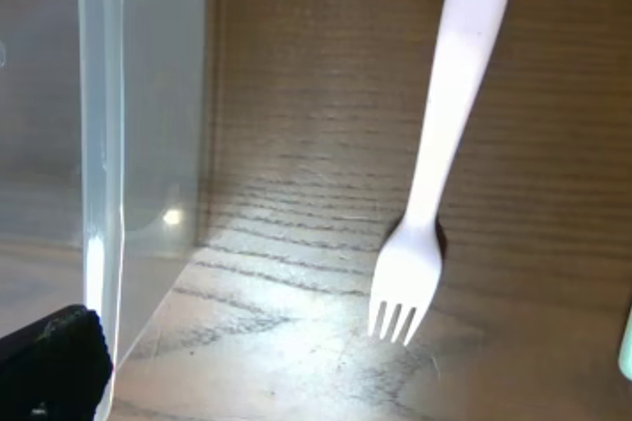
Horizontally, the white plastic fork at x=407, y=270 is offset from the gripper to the right.
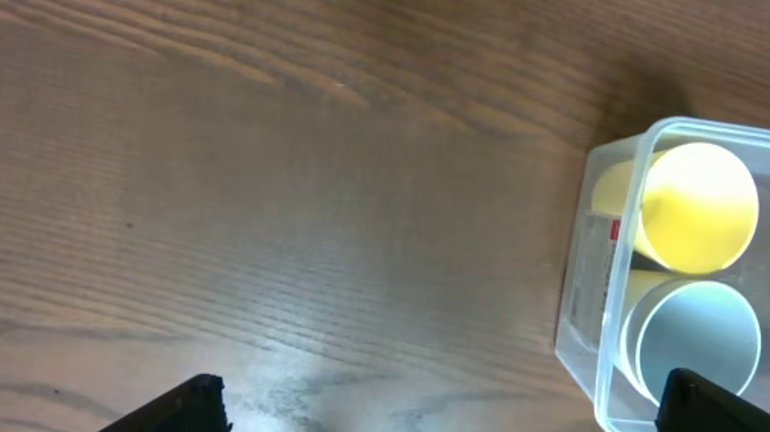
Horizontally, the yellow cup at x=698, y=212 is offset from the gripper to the right.
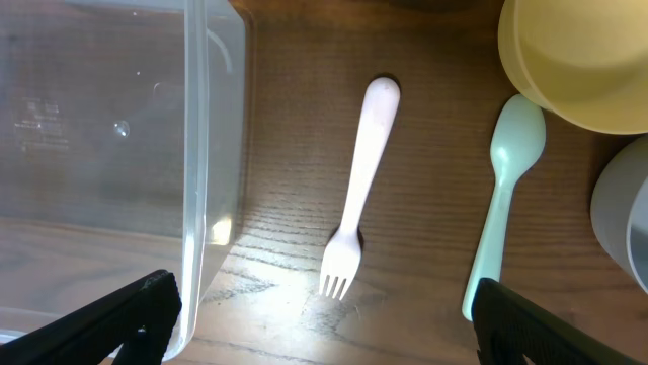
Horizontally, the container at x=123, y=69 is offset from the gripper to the left.
